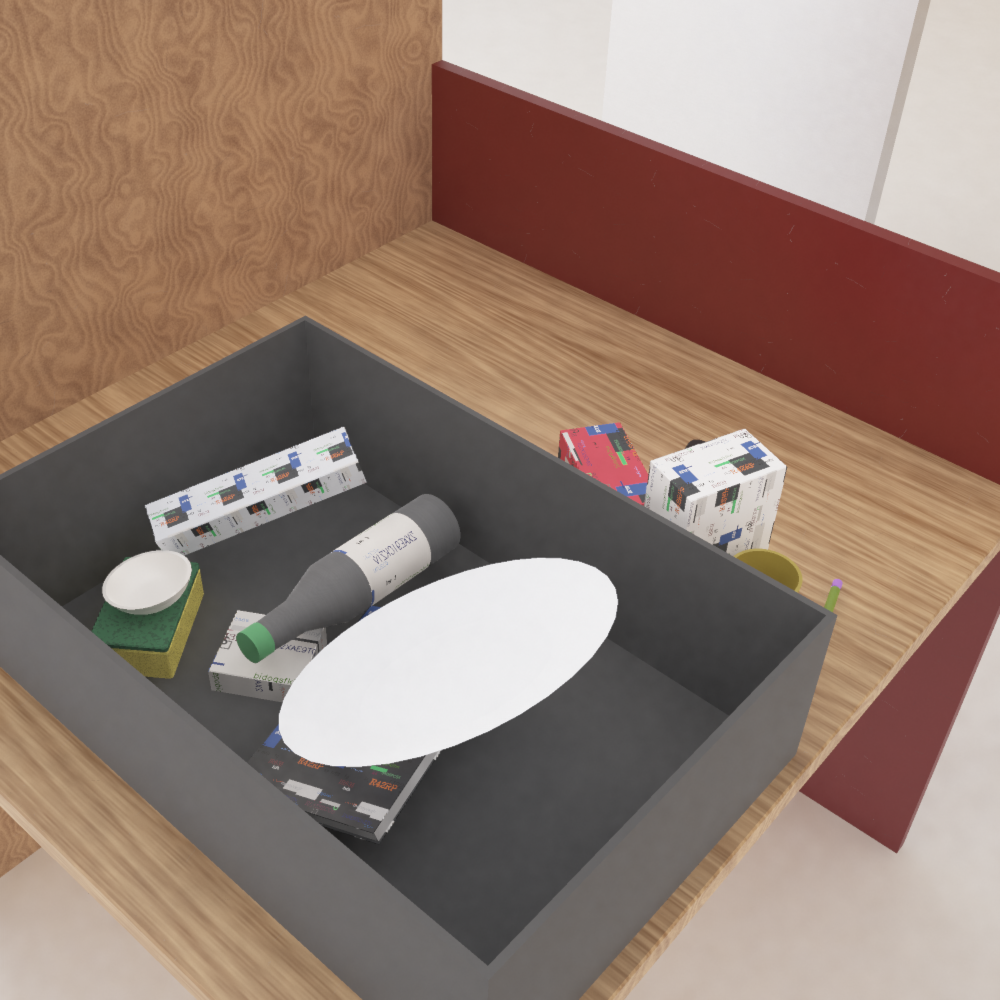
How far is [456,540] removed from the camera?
1186 mm

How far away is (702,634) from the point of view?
107.4 centimetres

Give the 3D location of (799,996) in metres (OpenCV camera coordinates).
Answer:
(0.377, 0.625, 1.595)

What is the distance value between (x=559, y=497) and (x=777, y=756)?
0.937 ft

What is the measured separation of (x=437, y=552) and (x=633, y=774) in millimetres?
273

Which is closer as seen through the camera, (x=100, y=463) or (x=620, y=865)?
(x=620, y=865)

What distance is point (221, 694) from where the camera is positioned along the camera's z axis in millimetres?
1102

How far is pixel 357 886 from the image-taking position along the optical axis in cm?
80.1

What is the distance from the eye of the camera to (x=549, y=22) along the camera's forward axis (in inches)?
160.68

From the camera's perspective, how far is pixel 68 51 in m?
1.212

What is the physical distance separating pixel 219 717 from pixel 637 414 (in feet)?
1.967

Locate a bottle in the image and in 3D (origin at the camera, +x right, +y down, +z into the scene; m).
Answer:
(357, 575), at (-0.124, 0.066, 1.105)

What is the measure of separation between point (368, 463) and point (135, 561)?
10.51 inches

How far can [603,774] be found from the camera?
1.051 meters

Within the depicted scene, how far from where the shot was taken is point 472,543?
1241 mm

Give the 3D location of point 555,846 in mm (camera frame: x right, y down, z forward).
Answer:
(44, 273, 997)

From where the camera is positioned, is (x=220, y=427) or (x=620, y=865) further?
(x=220, y=427)

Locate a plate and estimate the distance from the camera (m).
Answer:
(448, 662), 0.937 m

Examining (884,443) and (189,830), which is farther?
(884,443)
